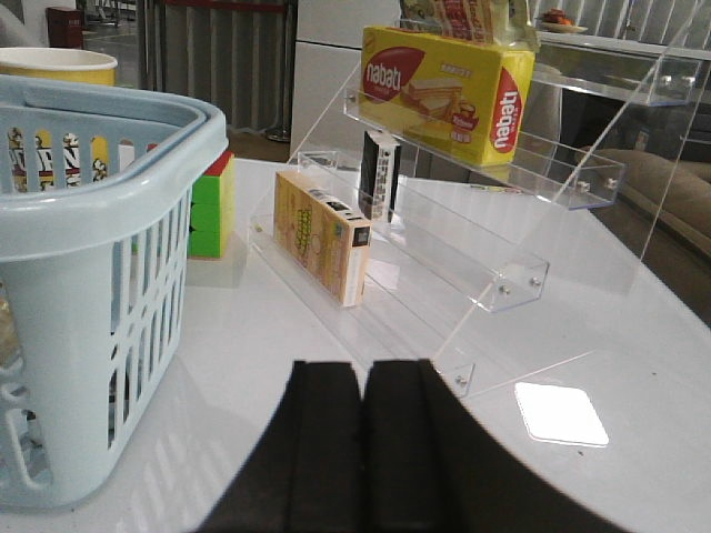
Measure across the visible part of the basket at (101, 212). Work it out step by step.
Physical size: about 24.6 cm
Edge pixels: (113, 87), (113, 468)
Apparent size = 468 - 87 = 381 px
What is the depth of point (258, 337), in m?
0.459
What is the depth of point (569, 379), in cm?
45.0
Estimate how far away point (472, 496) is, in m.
0.072
